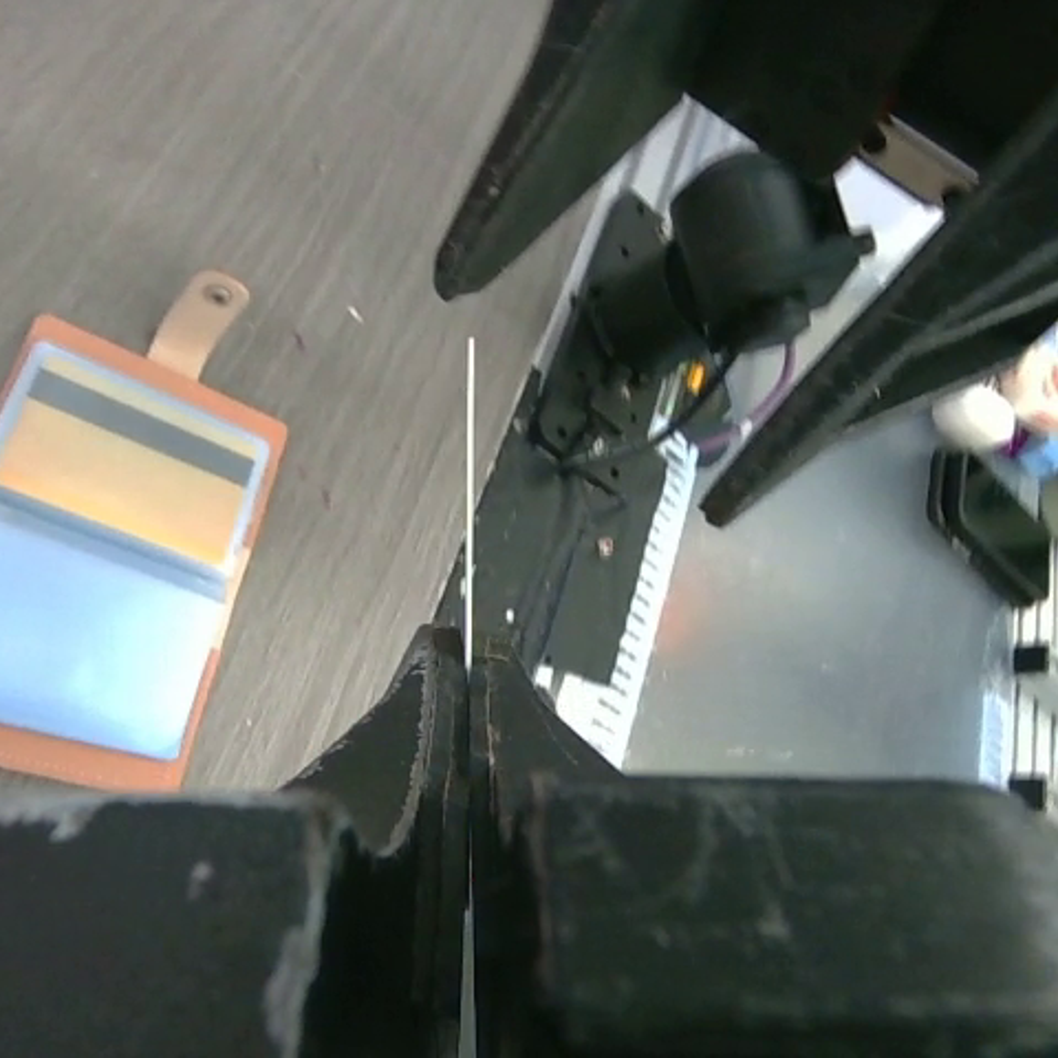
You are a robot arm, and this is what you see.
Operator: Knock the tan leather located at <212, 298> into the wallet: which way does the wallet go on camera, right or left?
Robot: left
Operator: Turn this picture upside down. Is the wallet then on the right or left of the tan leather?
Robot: right
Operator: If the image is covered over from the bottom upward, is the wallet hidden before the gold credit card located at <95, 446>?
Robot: yes
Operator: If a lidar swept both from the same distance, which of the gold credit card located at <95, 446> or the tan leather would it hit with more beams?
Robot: the gold credit card
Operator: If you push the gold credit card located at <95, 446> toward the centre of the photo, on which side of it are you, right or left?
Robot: left
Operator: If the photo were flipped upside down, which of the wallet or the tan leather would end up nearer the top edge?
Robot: the wallet
